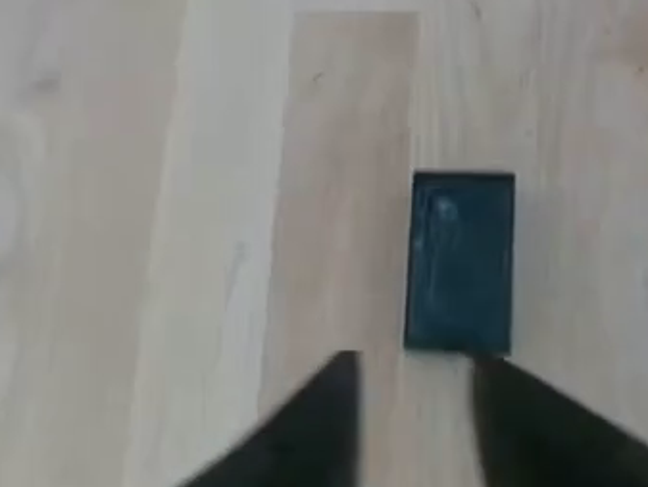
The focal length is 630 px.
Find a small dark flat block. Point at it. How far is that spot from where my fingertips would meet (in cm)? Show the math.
Where the fingertips would meet: at (412, 373), depth: about 11.0 cm
Small dark flat block: at (464, 262), depth: about 19.7 cm
Forward = object depth - fingertip depth = 19.7 - 11.0 = 8.7 cm
Right of the fingertips: about 2.4 cm
Down from the fingertips: about -2.0 cm
Straight-line distance = sqrt(forward^2 + right^2 + down^2) = sqrt(8.7^2 + 2.4^2 + (-2.0)^2) = 9.2 cm
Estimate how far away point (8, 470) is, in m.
0.22
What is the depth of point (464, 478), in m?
0.20
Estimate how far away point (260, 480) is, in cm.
6.3
